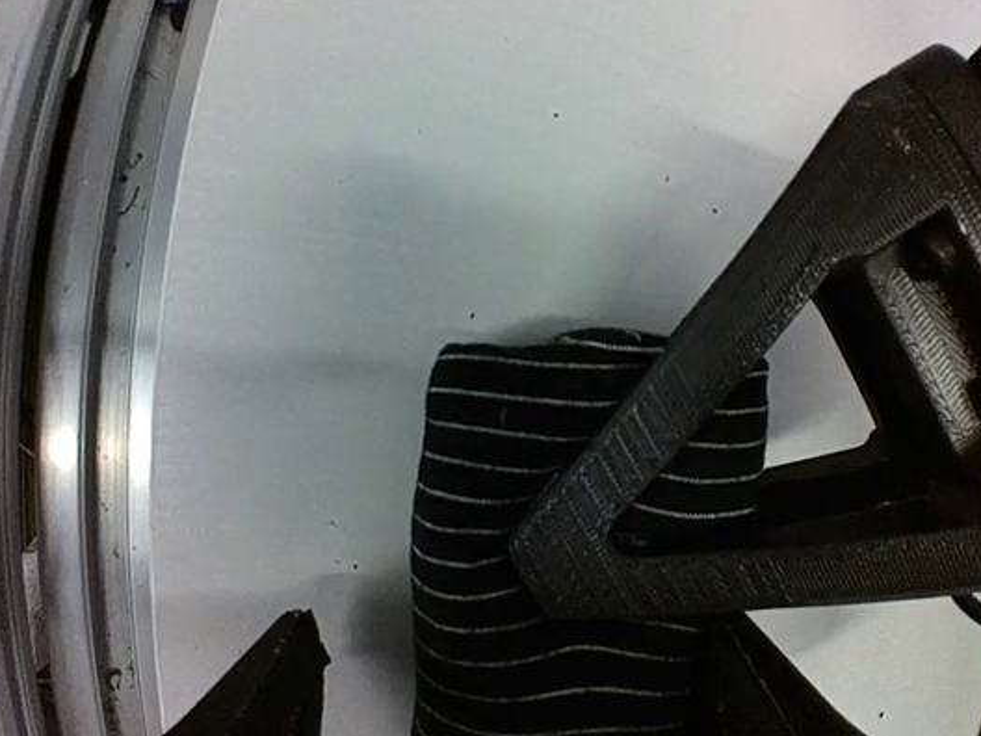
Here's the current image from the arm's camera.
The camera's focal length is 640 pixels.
Measure the gap from the fingertips to the black underwear at (x=478, y=506). (in millimeters) Roughly is fine. Spell it out.
twenty-five millimetres
